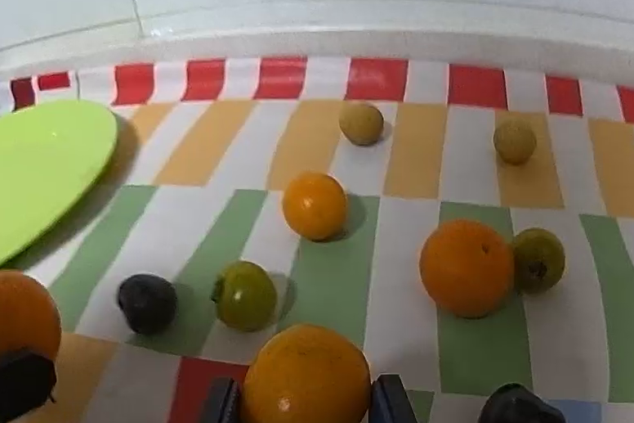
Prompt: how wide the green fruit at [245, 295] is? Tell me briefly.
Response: 27 millimeters

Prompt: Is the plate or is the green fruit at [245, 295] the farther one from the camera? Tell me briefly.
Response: The plate, by depth.

